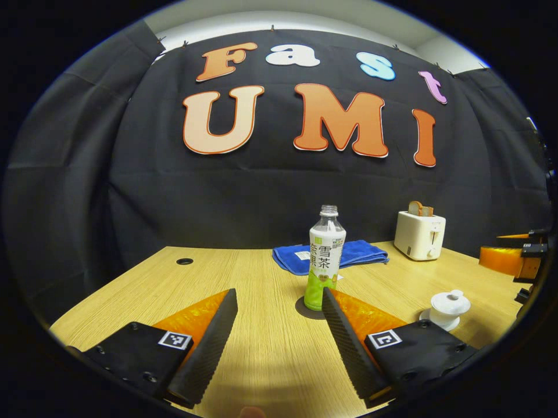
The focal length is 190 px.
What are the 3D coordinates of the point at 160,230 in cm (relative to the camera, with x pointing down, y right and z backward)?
(8.3, -41.5, -55.3)

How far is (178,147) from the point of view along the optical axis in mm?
501

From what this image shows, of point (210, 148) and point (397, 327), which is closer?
point (397, 327)

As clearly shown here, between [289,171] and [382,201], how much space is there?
12.66 inches

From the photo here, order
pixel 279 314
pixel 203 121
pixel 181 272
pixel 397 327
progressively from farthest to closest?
pixel 203 121 → pixel 181 272 → pixel 279 314 → pixel 397 327

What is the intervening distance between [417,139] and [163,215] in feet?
3.093

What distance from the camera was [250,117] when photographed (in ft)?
1.568

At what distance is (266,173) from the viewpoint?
1.685 feet

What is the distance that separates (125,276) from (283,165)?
0.531m

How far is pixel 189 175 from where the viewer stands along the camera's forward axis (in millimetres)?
516

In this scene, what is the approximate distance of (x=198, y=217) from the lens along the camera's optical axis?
542 millimetres

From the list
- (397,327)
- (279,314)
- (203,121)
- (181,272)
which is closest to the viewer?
(397,327)

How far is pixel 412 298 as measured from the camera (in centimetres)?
22.9

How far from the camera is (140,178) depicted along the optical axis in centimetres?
51.4

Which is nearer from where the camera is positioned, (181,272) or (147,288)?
(147,288)

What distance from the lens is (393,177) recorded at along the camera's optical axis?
1.704 feet

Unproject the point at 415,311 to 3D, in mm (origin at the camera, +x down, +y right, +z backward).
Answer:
(182, 216, -190)

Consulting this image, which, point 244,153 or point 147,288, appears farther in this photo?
point 244,153

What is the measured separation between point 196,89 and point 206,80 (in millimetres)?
53

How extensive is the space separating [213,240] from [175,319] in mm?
496

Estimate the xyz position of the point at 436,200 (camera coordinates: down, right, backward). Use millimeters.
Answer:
(-41, 627, -543)

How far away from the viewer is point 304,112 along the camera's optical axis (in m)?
0.469

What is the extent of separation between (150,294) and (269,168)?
459 millimetres
